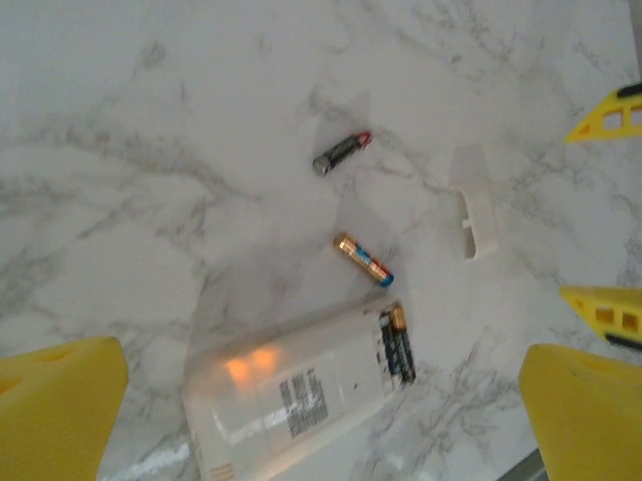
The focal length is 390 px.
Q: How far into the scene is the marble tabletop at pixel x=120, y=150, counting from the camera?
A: 16.1 centimetres
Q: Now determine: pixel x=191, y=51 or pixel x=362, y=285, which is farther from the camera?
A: pixel x=362, y=285
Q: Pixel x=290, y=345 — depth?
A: 17.9 centimetres
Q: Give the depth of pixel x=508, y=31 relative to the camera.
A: 34.7 centimetres
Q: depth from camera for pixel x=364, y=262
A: 21.6 centimetres
